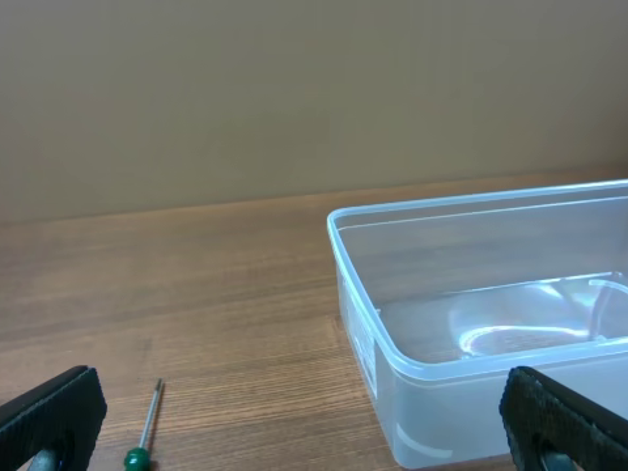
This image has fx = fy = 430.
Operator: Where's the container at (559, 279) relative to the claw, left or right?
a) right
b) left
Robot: a) right
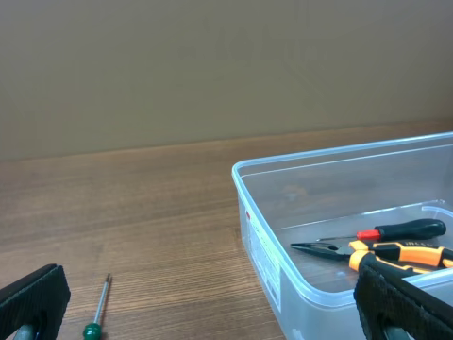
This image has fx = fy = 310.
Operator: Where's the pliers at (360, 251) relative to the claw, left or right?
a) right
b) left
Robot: a) right
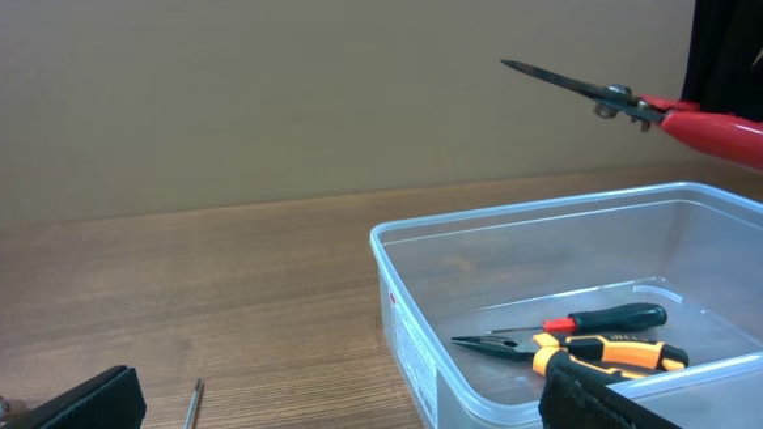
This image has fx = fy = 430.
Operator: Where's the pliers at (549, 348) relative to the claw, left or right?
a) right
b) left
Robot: a) right
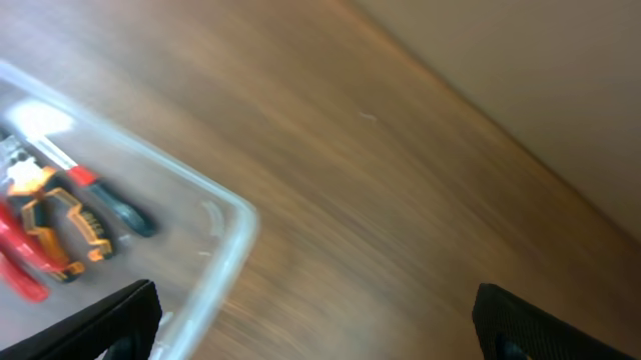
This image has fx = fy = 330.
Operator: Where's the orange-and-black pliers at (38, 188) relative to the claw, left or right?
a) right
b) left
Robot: b) left
